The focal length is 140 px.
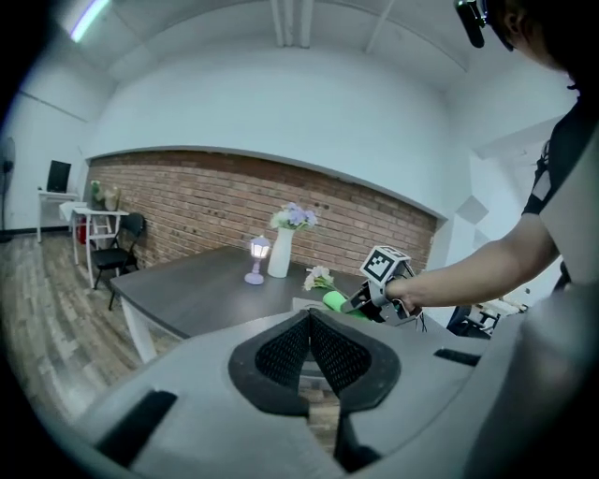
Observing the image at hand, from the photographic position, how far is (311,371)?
8.55 inches

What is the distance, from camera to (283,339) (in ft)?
0.246

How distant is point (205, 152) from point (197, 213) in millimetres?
519

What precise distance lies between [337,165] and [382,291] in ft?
2.723

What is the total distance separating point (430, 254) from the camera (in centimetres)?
105.2

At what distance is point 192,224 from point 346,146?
129.3 cm

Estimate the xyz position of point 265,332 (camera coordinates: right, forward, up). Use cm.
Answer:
(-2.3, 7.5, -5.6)

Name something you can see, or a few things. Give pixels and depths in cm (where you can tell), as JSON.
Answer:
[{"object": "green cloth", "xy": [336, 302], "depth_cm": 37.3}, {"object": "box", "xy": [306, 306]}]

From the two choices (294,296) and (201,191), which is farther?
(201,191)

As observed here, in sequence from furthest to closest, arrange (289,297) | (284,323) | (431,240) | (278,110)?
1. (431,240)
2. (278,110)
3. (289,297)
4. (284,323)

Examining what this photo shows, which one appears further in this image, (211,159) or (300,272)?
(211,159)

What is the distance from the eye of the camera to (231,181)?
95.1 cm

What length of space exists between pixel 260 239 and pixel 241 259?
32.4cm

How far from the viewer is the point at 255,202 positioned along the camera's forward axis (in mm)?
971

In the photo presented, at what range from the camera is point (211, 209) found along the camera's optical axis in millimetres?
963

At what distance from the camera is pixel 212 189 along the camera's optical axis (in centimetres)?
95.0

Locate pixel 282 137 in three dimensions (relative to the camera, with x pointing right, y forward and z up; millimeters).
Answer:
(-141, 806, 674)

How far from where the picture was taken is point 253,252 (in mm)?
518
